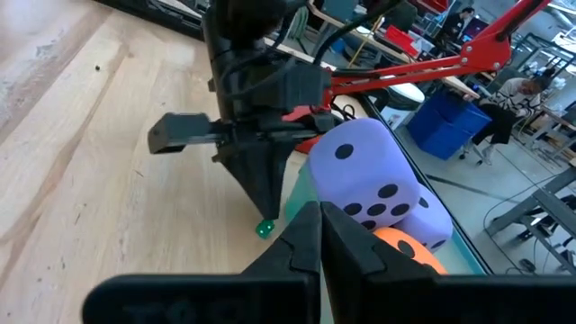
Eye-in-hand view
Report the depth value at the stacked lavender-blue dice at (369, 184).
The range from the camera to the stacked lavender-blue dice at (369, 184) is 0.227 m.
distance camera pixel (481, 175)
The camera sees pixel (481, 175) at a depth of 3.134 m.
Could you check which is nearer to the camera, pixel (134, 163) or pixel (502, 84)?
Measured from the camera, the closer of pixel (134, 163) and pixel (502, 84) is pixel (134, 163).
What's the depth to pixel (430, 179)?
Pixel (430, 179) has a depth from the camera of 2.474 m.
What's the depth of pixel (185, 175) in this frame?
Looking through the camera, pixel (185, 175) is about 0.296 m away.
